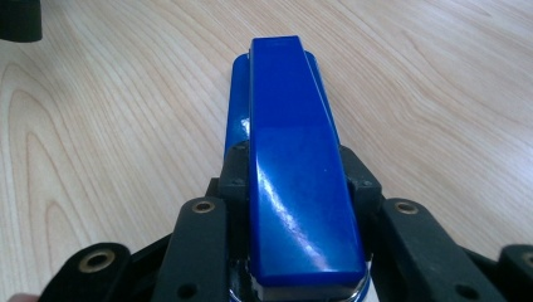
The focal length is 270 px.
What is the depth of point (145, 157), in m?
0.140
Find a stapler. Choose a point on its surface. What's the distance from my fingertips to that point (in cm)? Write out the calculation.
Where the fingertips would meet: pixel (287, 166), depth ≈ 11.2 cm
Stapler: pixel (296, 156), depth ≈ 8.1 cm
Forward = object depth - fingertip depth = 8.1 - 11.2 = -3.1 cm
Right of the fingertips ≈ 0.0 cm
Down from the fingertips ≈ -0.5 cm
Straight-line distance = √(forward² + right² + down²) = √((-3.1)² + 0.0² + (-0.5)²) = 3.1 cm
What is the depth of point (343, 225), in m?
0.067
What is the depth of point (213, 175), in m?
0.134
